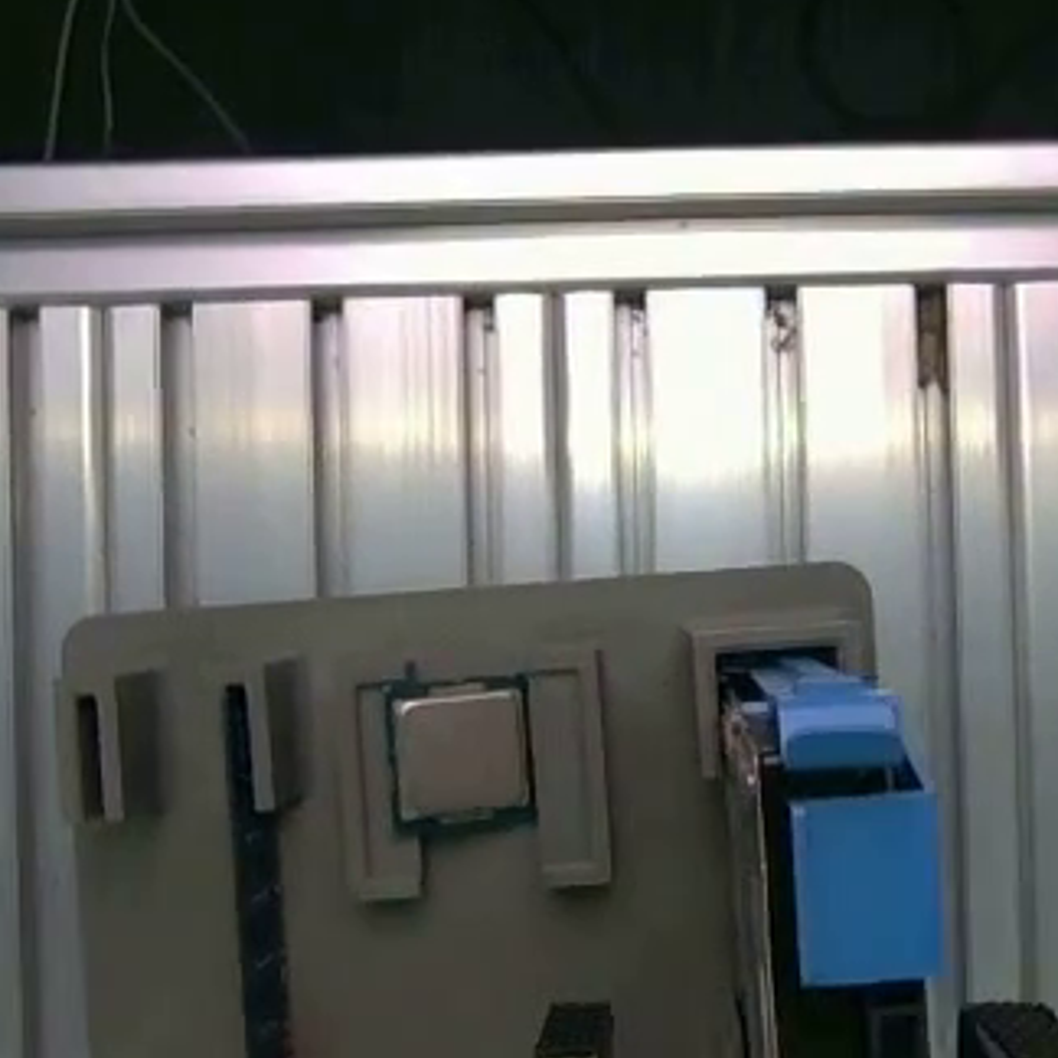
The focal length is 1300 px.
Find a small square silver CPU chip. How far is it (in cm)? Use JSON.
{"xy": [455, 755], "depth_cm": 32.0}
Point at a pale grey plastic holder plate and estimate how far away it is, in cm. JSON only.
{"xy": [488, 974], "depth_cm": 32.8}
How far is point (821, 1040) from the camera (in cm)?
18.5
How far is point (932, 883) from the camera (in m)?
0.182
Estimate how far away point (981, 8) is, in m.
1.187
